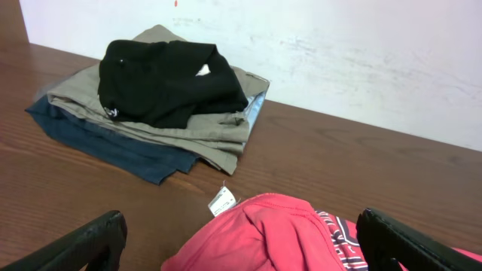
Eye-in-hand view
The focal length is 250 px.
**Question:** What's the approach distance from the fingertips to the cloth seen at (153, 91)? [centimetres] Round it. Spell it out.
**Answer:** Twenty-five centimetres

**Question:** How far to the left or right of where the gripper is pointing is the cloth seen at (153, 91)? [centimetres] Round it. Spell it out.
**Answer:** Left by twelve centimetres

